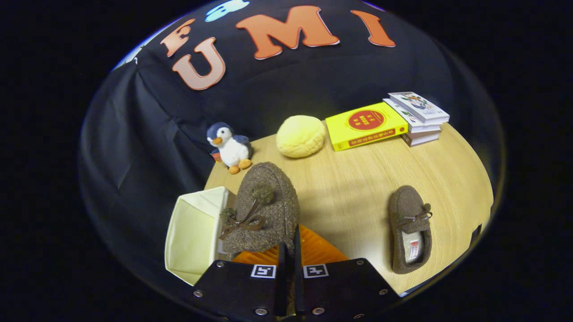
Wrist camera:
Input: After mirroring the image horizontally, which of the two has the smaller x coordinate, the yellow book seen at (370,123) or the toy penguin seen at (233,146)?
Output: the yellow book
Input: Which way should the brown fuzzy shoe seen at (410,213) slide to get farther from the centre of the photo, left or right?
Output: right
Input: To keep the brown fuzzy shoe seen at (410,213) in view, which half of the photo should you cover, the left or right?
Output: left
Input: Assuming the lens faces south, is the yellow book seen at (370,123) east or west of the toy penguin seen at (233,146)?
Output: west
